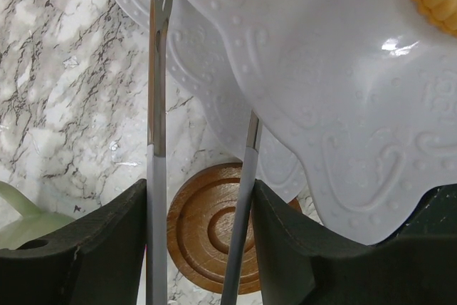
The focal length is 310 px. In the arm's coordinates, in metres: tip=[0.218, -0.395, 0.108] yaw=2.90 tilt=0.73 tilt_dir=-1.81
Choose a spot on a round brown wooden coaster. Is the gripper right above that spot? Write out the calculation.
Round brown wooden coaster: at (203, 207)
Where the gripper would land: (205, 154)
Gap right in the picture ≈ -0.002 m
Gap up in the picture ≈ -0.041 m
Picture right, in the arm's axes = (cos(yaw), sin(yaw)) = (cos(2.90), sin(2.90)) = (-0.971, 0.239)
Picture up, in the arm's axes = (-sin(yaw), cos(yaw)) = (-0.239, -0.971)
Move = gap right × picture right + gap up × picture up = -0.002 × (-0.971, 0.239) + (-0.041) × (-0.239, -0.971) = (0.012, 0.039) m
New position = tip + move = (0.218, -0.395) + (0.012, 0.039) = (0.230, -0.356) m
Distance to move = √(0.012² + 0.039²) = 0.041 m
Lined up (within 0.02 m)? 0.041 ≥ 0.02, so no
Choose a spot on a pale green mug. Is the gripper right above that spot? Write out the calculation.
Pale green mug: at (40, 221)
Where the gripper would land: (205, 154)
Gap right in the picture ≈ -0.122 m
Gap up in the picture ≈ -0.047 m
Picture right, in the arm's axes = (cos(yaw), sin(yaw)) = (cos(2.90), sin(2.90)) = (-0.971, 0.239)
Picture up, in the arm's axes = (-sin(yaw), cos(yaw)) = (-0.239, -0.971)
Move = gap right × picture right + gap up × picture up = -0.122 × (-0.971, 0.239) + (-0.047) × (-0.239, -0.971) = (0.130, 0.016) m
New position = tip + move = (0.218, -0.395) + (0.130, 0.016) = (0.348, -0.379) m
Distance to move = √(0.130² + 0.016²) = 0.131 m
Lined up (within 0.02 m)? 0.131 ≥ 0.02, so no
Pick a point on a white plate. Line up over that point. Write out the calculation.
White plate: at (198, 68)
Where the gripper would land: (205, 154)
Gap right in the picture ≈ -0.004 m
Gap up in the picture ≈ 0.064 m
Picture right, in the arm's axes = (cos(yaw), sin(yaw)) = (cos(2.90), sin(2.90)) = (-0.971, 0.239)
Picture up, in the arm's axes = (-sin(yaw), cos(yaw)) = (-0.239, -0.971)
Move = gap right × picture right + gap up × picture up = -0.004 × (-0.971, 0.239) + 0.064 × (-0.239, -0.971) = (-0.011, -0.063) m
New position = tip + move = (0.218, -0.395) + (-0.011, -0.063) = (0.207, -0.458) m
Distance to move = √((-0.011)² + (-0.063)²) = 0.064 m
Lined up before the move (within 0.02 m)? 0.064 ≥ 0.02, so no
